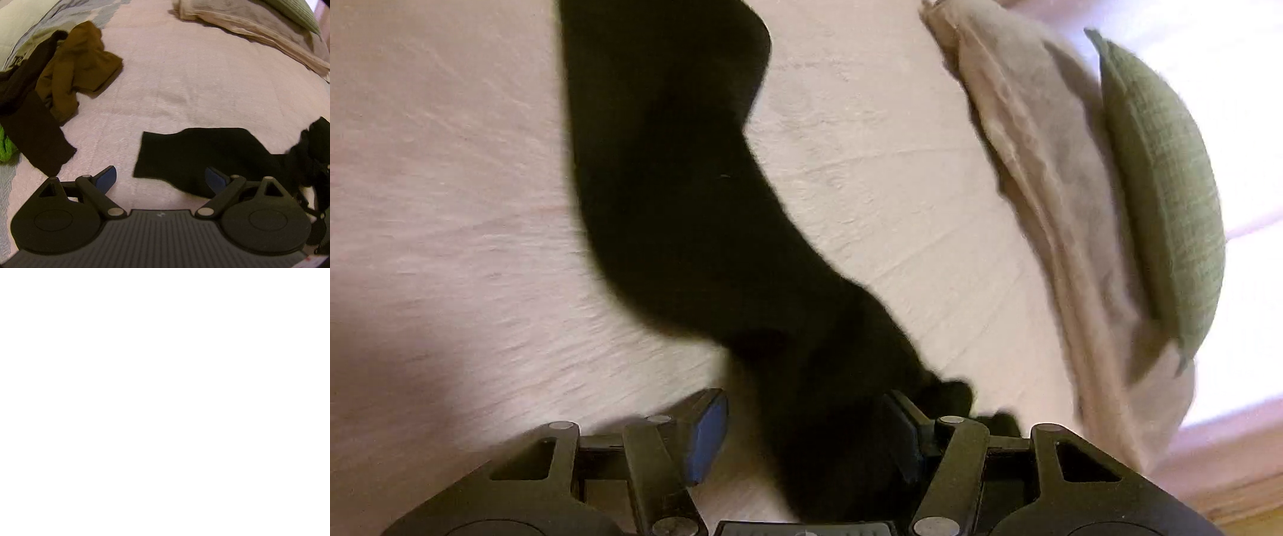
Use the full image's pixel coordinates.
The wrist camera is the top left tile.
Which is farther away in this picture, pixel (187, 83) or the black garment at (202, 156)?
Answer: Pixel (187, 83) lies farther out.
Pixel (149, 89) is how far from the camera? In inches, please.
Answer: Roughly 11 inches from the viewpoint.
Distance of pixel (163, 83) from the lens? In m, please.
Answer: It's about 0.28 meters away.
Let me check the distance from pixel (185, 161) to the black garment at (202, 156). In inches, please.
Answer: It comes to 1 inch.
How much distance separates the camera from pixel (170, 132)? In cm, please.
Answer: Looks like 24 centimeters.
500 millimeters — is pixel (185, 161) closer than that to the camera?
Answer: yes
